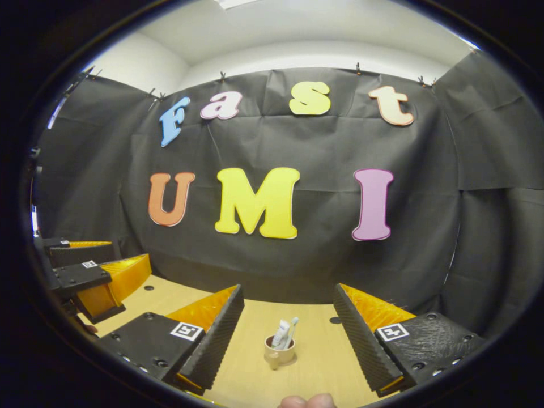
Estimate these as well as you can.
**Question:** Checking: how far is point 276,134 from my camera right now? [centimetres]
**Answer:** roughly 76.9 centimetres

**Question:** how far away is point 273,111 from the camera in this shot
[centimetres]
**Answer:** roughly 78.4 centimetres

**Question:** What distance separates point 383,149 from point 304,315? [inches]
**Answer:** roughly 32.6 inches

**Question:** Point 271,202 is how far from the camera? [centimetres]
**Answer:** roughly 72.8 centimetres

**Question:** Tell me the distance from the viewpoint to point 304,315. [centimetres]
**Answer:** roughly 56.9 centimetres

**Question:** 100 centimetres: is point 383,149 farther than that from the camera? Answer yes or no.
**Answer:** no

